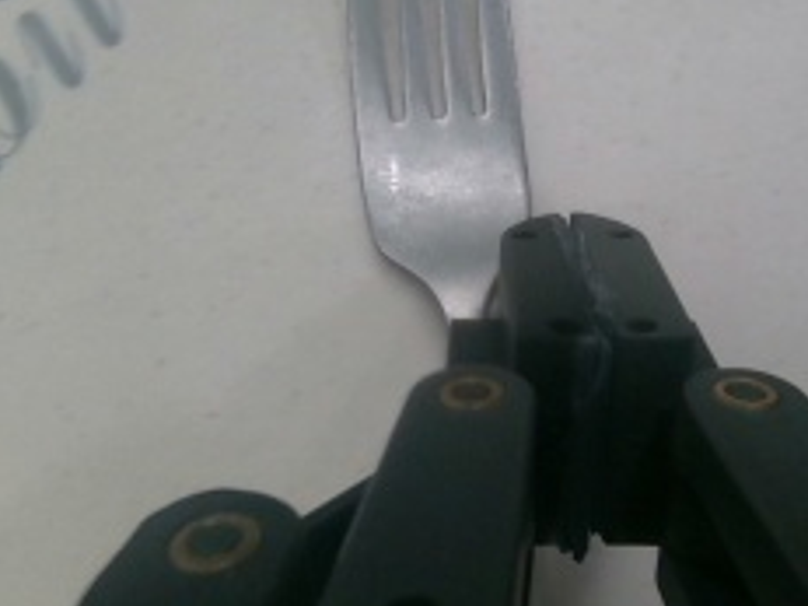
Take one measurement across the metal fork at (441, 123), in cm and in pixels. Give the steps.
Physical span: about 2.3 cm
Edge pixels: (360, 131), (520, 116)
Span in pixels = sqrt((520 - 360)^2 + (131 - 116)^2) = 161 px
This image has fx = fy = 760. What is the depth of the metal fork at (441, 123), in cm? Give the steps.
Depth = focal length * physical span / span in pixels = 760 * 2.3 / 161 = 10.9 cm
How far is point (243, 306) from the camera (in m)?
0.10
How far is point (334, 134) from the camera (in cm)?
10.8
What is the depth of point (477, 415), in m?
0.08
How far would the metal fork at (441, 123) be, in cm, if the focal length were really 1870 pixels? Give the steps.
Depth = focal length * physical span / span in pixels = 1870 * 2.3 / 161 = 26.7 cm
